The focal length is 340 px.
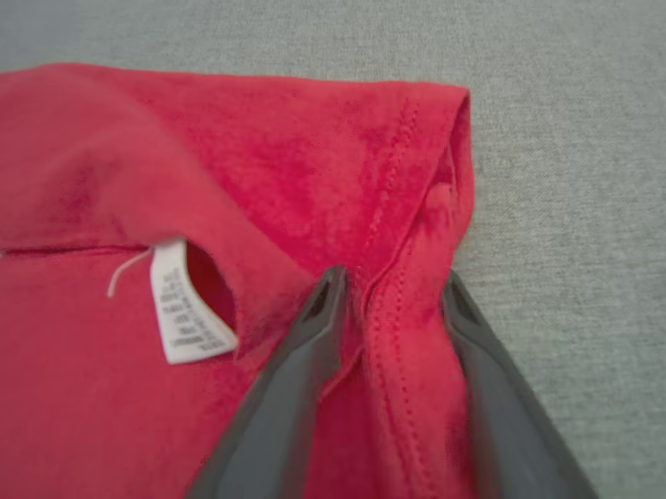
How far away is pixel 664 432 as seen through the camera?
72 mm

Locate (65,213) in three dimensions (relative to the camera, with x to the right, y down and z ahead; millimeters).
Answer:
(-81, -11, 113)

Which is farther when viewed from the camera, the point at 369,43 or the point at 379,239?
the point at 369,43

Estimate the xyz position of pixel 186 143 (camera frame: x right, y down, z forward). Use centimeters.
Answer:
(-4.9, -3.6, 12.1)

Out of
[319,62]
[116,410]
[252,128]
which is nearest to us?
[116,410]

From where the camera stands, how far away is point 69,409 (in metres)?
0.10

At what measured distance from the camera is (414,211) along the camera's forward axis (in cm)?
9.8

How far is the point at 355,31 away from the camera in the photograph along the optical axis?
0.16 m

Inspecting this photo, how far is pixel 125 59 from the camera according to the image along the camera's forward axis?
0.544ft

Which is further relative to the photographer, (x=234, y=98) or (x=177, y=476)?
(x=234, y=98)

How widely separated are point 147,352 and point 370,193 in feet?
0.25

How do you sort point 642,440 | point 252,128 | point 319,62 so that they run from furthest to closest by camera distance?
point 319,62 → point 252,128 → point 642,440

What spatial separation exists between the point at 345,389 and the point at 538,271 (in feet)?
0.21

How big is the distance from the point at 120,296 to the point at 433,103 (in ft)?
0.37

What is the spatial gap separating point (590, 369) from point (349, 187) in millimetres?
85

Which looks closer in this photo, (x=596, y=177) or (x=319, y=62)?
(x=596, y=177)

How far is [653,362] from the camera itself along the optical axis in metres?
0.08

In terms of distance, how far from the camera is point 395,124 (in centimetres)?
10.8

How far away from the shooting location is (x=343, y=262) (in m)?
0.10

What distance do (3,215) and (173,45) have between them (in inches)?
4.07

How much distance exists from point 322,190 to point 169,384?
0.225 feet

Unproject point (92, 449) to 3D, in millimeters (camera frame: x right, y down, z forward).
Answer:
(-60, 50, 90)

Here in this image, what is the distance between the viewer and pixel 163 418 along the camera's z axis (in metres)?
0.09
